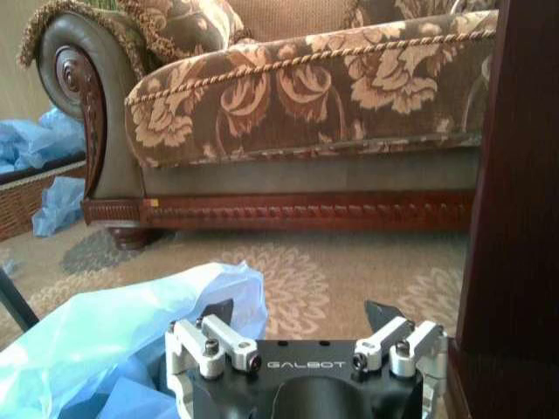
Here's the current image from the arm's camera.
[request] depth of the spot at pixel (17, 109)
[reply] 79.2 inches
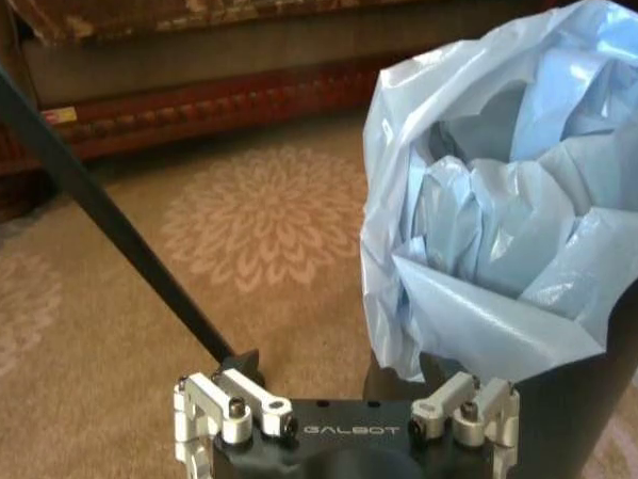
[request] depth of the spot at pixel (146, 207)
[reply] 29.4 inches
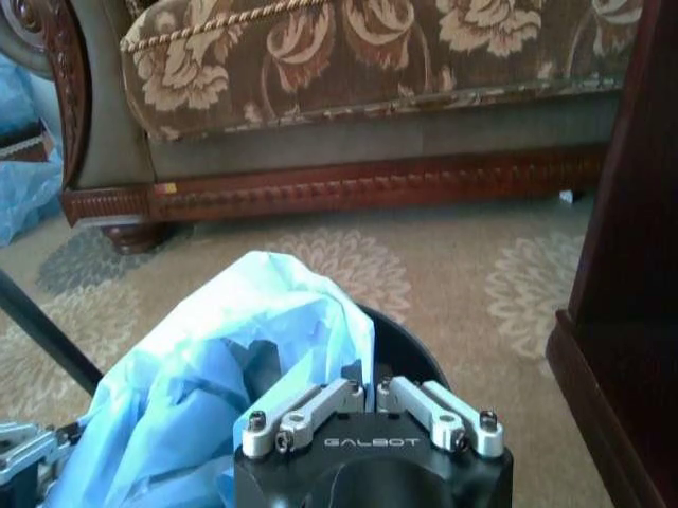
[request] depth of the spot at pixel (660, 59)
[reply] 15.3 inches
